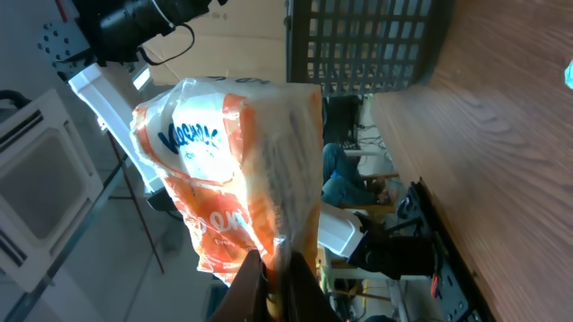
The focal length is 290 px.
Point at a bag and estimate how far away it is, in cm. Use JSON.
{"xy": [227, 132], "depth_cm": 7.4}
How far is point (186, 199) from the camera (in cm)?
9.8
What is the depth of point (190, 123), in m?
0.081
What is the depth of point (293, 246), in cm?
8.4
